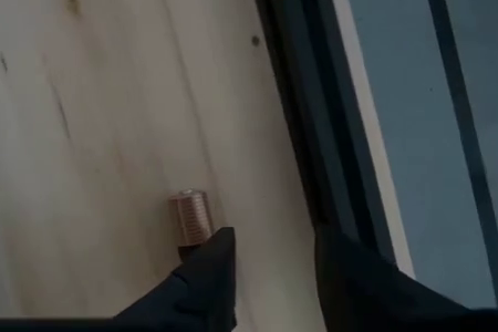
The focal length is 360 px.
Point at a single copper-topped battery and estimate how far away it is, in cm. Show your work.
Pixel: (192, 218)
Edge pixels: (174, 221), (209, 214)
Apparent size = sqrt((209 - 174)^2 + (221 - 214)^2) = 36 px
True size: about 1.3 cm
Distance = focal length * true size / apparent size = 360 * 1.3 / 36 = 13.0 cm
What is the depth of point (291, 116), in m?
0.14
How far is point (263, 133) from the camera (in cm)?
13.7
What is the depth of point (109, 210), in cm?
12.2
